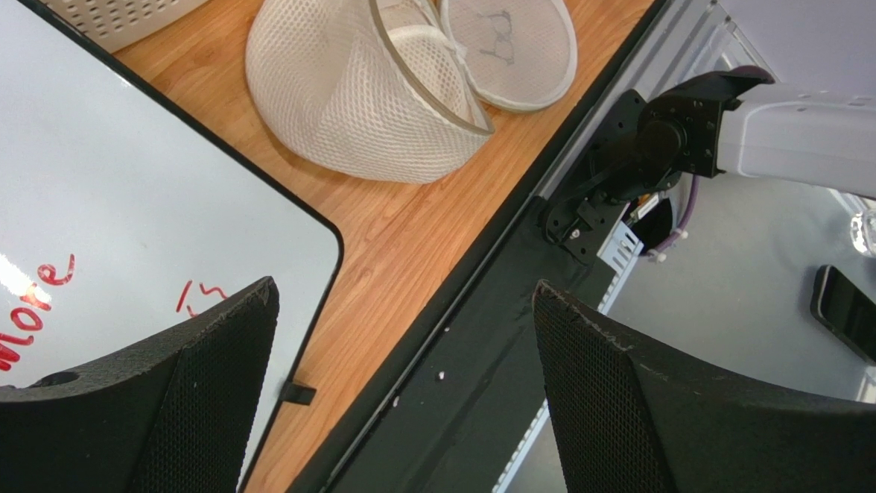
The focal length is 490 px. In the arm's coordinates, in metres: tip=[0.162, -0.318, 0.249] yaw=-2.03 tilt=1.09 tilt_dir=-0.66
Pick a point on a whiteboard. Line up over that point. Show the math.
Whiteboard: at (103, 221)
Where the gripper would land: (301, 304)
Offset right in the picture ≈ -0.108 m
Offset up in the picture ≈ 0.035 m
Picture right, in the arm's axes = (cos(yaw), sin(yaw)) = (cos(-2.03), sin(-2.03)) = (-0.443, -0.896)
Picture up, in the arm's axes = (-sin(yaw), cos(yaw)) = (0.896, -0.443)
Move = offset right × picture right + offset up × picture up = -0.108 × (-0.443, -0.896) + 0.035 × (0.896, -0.443) = (0.079, 0.081) m
Target = tip + move = (0.162, -0.318) + (0.079, 0.081) = (0.241, -0.237) m
Distance to move = √(0.079² + 0.081²) = 0.113 m
Lined up to begin with (within 0.02 m)? 0.113 ≥ 0.02, so no
